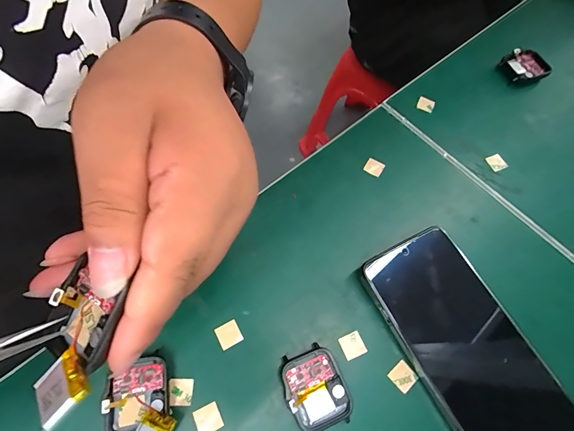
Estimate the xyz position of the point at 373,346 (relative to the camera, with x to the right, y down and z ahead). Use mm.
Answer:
(61, 92, 235)

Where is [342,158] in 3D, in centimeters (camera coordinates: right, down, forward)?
(5.0, -5.1, 30.1)

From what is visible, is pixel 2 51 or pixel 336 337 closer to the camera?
pixel 2 51

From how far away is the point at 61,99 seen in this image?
168 millimetres

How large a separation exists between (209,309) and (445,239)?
0.605ft

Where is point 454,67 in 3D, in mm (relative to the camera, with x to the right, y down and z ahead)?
(172, -152, 349)

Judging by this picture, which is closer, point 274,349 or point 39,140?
point 39,140

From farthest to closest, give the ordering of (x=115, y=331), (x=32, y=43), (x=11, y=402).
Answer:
(x=11, y=402), (x=32, y=43), (x=115, y=331)

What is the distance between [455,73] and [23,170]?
1.242 ft

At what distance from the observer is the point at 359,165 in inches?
11.84

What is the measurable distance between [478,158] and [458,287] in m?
0.13

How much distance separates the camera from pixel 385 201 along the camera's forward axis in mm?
281

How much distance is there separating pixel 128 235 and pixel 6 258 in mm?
123

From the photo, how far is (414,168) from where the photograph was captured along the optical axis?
300mm

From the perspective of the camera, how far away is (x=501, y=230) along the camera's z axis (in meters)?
0.28

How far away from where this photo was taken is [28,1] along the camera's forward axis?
0.14 meters

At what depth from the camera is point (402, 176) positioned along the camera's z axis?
0.29m

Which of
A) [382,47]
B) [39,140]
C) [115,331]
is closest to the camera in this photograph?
[115,331]

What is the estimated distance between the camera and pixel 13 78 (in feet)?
0.48

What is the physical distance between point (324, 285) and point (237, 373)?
8.6 centimetres

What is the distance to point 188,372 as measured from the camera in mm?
216

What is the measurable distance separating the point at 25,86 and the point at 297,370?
8.52 inches
